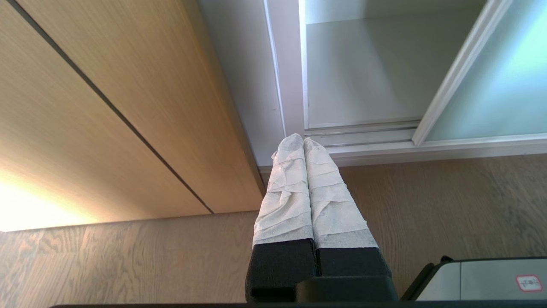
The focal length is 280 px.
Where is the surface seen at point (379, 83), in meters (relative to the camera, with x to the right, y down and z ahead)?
(0.332, -0.239, 0.888)

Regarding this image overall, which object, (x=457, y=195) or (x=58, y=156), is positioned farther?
(x=457, y=195)

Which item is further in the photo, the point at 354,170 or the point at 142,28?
the point at 354,170

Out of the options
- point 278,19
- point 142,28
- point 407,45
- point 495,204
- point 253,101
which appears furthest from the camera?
point 407,45

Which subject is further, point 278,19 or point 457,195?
point 457,195

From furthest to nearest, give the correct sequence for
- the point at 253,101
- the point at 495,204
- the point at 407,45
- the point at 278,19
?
the point at 407,45, the point at 495,204, the point at 253,101, the point at 278,19

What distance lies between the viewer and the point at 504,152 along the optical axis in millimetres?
789

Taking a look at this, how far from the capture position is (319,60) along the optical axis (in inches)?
38.08

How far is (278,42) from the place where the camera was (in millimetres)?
452

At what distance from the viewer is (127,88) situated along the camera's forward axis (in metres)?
0.346

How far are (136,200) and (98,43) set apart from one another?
1.488 feet

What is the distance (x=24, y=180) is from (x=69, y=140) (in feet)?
0.719

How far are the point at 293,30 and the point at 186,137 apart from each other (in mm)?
237

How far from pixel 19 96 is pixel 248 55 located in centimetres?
30.9

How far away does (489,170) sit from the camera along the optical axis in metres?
0.784

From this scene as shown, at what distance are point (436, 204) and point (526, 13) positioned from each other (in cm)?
47.2

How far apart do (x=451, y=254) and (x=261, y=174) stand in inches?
20.42

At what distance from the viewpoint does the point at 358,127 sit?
2.683 feet

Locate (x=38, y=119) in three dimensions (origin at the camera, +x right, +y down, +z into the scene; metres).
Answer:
(-0.331, -0.054, 0.389)

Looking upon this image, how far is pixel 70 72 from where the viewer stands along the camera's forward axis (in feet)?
1.046

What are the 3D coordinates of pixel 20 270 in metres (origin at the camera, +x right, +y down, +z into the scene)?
(-0.714, 0.314, 0.783)

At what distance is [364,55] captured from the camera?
0.956 m

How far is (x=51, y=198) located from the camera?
62.9 centimetres
